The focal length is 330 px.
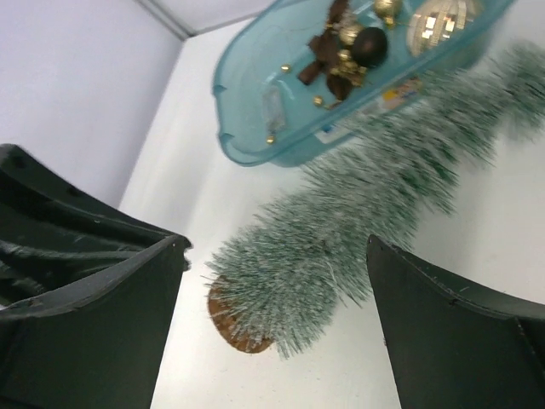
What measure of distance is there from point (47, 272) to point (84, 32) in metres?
0.66

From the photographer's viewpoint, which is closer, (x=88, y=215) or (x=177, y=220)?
(x=88, y=215)

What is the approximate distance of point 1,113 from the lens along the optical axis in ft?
1.91

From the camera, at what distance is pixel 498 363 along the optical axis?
0.06 m

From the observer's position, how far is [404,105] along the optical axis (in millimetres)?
383

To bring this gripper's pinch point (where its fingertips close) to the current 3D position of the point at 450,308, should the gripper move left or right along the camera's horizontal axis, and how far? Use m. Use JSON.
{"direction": "right", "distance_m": 0.042}

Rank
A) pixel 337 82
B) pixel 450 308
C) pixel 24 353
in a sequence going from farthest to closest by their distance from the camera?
pixel 337 82
pixel 450 308
pixel 24 353

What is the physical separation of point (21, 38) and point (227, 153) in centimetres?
48.3

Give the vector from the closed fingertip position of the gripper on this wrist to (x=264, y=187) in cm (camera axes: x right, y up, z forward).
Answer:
(-1.6, 4.4, 33.5)

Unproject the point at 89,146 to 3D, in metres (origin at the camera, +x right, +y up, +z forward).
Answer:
(-0.393, 0.128, 0.697)

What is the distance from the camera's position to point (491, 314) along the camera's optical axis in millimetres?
65

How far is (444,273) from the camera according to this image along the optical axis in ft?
0.32

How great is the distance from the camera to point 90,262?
198mm

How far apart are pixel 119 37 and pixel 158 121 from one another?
0.632 feet

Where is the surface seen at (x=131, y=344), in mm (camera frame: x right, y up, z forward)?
(-43, -41, 98)

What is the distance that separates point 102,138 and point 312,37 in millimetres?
491

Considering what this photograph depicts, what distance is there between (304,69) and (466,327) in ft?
1.55

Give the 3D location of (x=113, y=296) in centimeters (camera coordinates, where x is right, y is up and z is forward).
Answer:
(-4.3, -2.4, 8.7)

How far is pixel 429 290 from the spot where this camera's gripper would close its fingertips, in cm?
7.4

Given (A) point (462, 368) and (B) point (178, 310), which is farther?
(B) point (178, 310)

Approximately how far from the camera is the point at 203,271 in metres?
0.50

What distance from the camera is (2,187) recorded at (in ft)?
0.60

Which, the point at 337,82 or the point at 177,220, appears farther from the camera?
the point at 177,220

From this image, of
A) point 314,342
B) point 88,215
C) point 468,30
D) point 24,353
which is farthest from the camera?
point 314,342

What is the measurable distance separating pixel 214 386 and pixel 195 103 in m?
0.51

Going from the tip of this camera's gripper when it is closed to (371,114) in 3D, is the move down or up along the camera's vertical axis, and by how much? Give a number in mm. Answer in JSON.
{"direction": "up", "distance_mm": 121}

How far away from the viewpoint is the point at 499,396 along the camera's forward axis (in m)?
0.07
